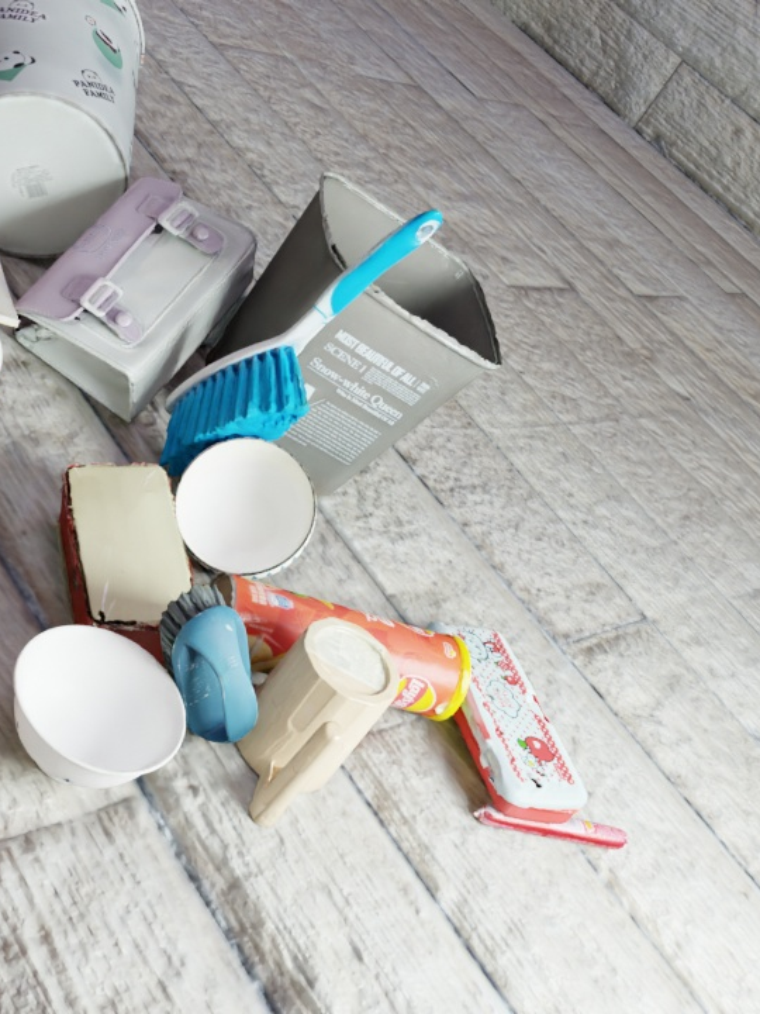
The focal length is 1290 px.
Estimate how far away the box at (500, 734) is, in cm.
106.0
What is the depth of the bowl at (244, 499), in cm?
107.3
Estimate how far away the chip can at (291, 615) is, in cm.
101.7
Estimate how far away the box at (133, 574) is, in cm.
95.5
